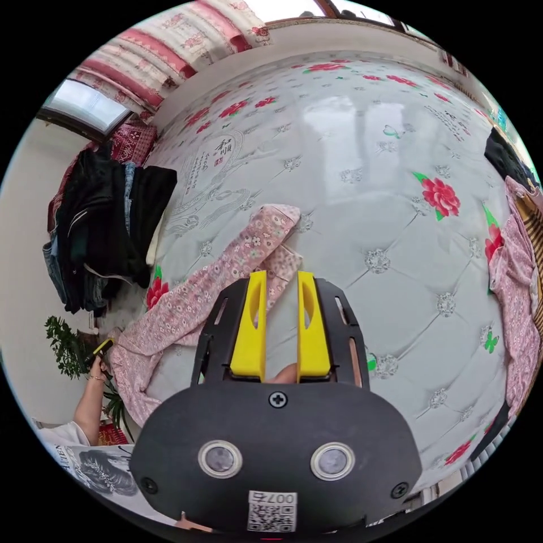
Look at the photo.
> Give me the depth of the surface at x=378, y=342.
approximately 6.6 inches
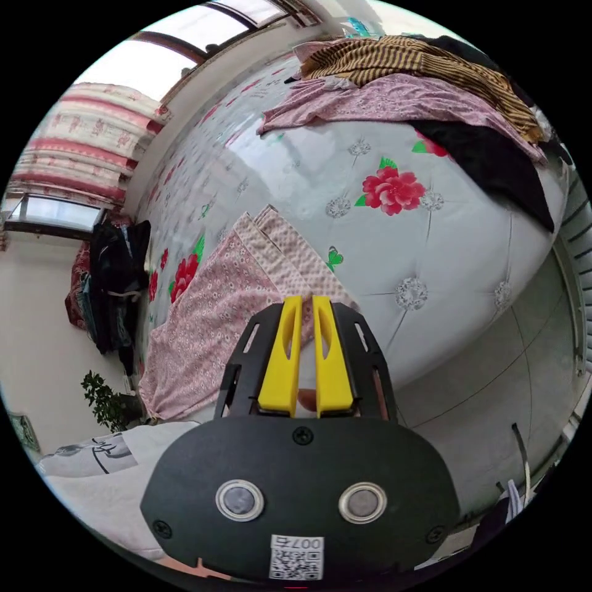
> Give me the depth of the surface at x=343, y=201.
approximately 8.5 inches
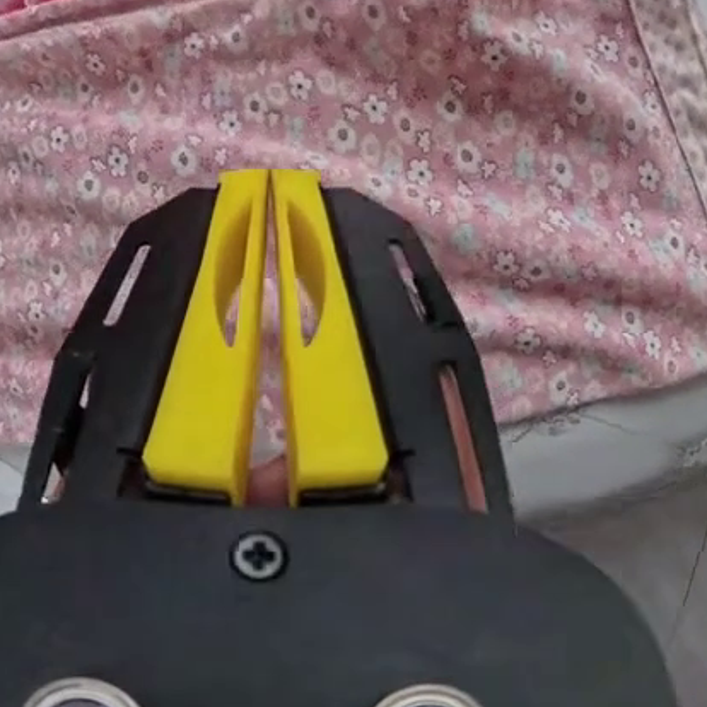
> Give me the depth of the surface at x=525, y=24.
approximately 7.5 inches
